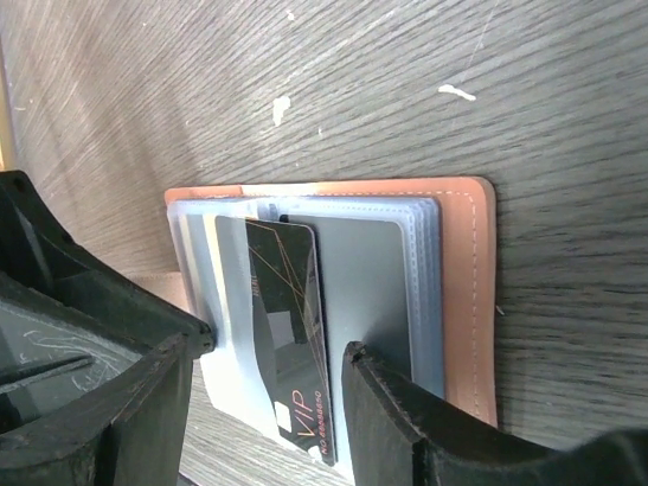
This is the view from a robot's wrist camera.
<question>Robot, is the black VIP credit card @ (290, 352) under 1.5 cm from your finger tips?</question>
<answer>No.</answer>
